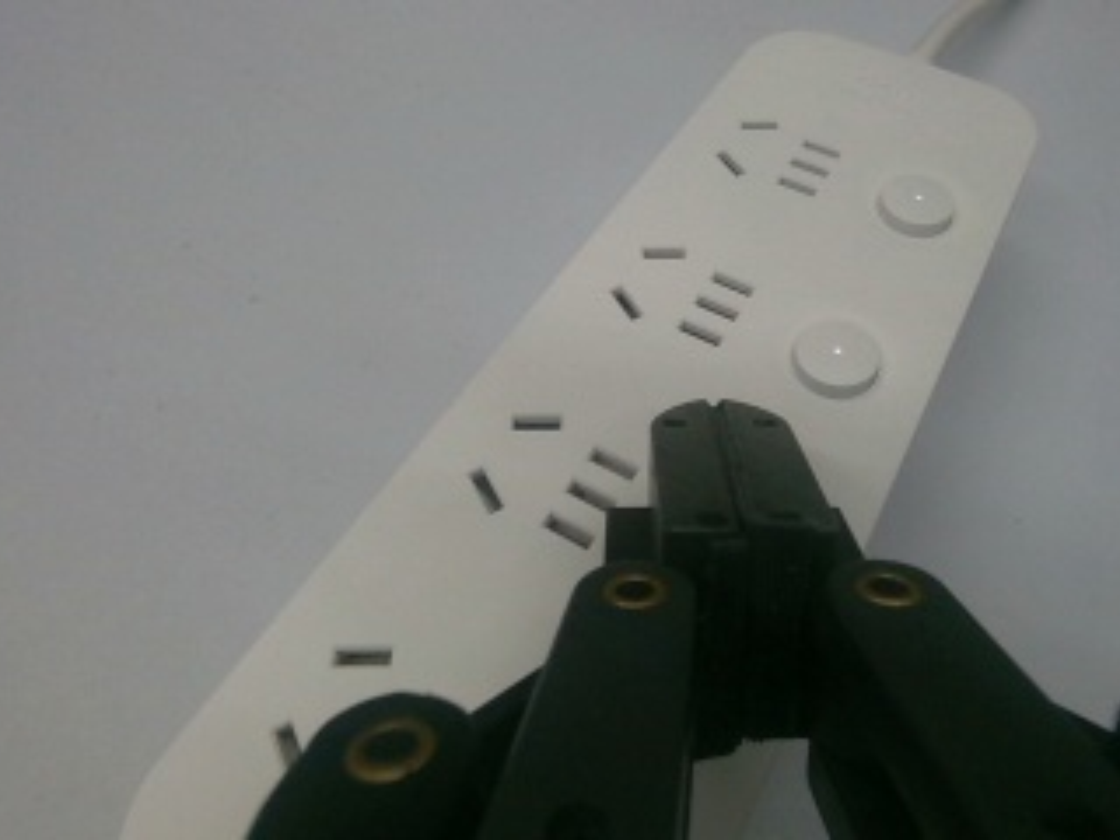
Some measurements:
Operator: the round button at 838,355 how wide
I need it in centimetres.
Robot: 1.3
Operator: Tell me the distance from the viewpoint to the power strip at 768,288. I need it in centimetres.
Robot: 13.7
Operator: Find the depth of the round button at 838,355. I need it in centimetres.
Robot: 12.6
